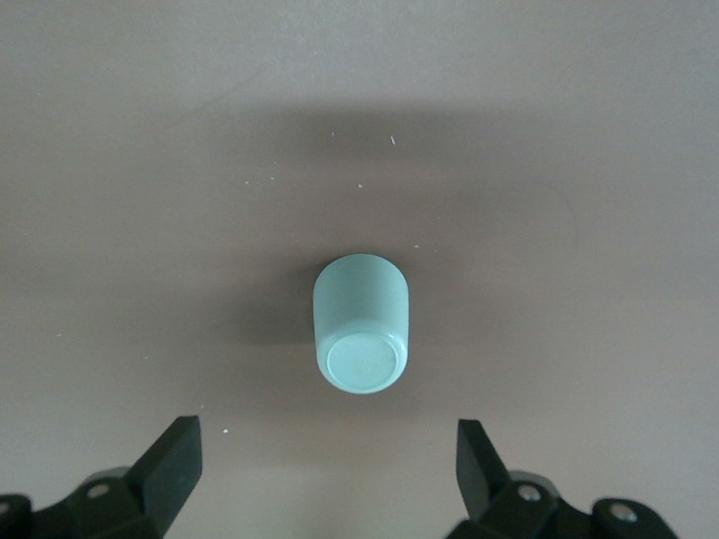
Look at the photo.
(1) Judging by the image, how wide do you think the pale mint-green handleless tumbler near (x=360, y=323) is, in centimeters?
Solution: 6.3 cm
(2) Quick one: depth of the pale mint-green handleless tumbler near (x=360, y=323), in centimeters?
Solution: 26.0 cm
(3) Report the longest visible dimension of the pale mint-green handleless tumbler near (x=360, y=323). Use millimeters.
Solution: 101 mm
